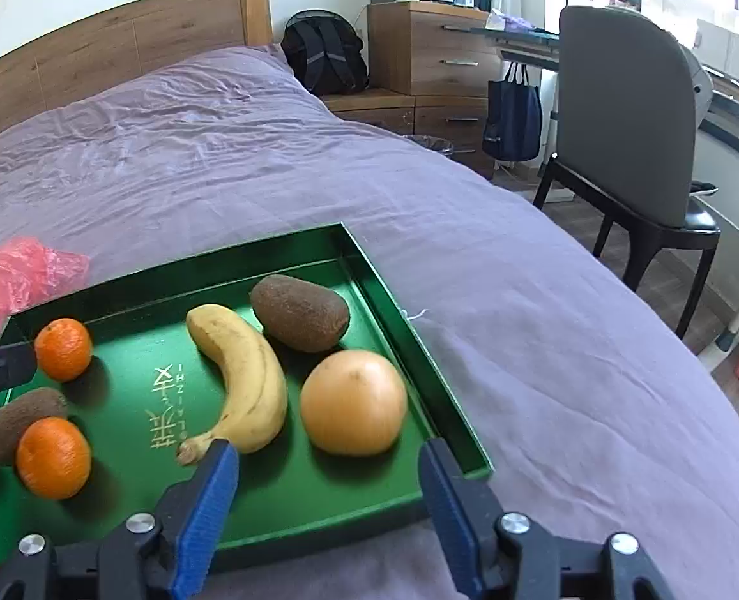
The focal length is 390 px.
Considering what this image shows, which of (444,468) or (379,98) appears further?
(379,98)

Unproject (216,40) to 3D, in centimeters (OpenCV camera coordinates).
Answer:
(-57.8, -108.5, 126.3)

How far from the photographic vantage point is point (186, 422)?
192 millimetres

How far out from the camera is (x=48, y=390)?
17.4cm

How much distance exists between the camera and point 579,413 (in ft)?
0.626

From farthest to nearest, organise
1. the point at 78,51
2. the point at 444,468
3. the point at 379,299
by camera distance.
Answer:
the point at 78,51, the point at 379,299, the point at 444,468

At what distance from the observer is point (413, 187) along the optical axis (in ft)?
1.398

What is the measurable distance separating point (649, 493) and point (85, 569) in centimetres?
22.7

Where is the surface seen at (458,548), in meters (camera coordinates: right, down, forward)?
(0.021, 0.053, 0.072)

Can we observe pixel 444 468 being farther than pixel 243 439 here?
No

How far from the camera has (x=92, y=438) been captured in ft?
0.586

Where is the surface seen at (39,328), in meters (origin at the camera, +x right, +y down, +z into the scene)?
(-0.272, 0.015, 0.241)

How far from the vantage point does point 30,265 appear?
0.260m

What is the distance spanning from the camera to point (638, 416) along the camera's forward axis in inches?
7.26

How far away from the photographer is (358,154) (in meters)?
0.534

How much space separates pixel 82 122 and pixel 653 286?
6.808ft

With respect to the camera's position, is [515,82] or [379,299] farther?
[515,82]

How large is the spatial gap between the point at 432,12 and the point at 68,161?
4.450 feet

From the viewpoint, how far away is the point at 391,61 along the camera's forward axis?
4.744 ft

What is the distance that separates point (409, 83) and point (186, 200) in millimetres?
1306

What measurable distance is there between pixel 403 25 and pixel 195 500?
5.493 feet

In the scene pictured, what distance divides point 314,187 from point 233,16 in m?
1.410

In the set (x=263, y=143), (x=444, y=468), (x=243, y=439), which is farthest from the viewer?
(x=263, y=143)
